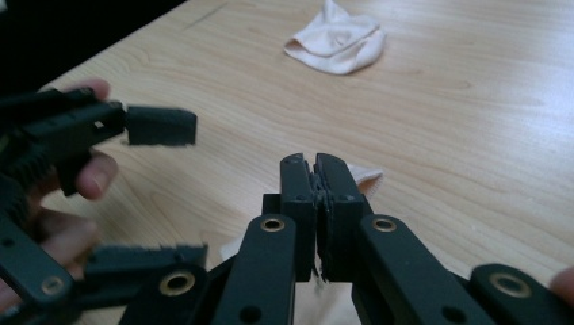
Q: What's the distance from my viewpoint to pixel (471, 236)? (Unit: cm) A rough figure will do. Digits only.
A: 17
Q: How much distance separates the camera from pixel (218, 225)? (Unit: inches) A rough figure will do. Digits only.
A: 8
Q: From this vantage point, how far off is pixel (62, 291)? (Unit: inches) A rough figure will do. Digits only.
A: 4
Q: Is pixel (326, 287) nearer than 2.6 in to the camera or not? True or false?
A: False
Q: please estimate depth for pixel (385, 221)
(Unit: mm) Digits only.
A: 73
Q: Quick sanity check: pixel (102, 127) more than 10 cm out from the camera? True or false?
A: True
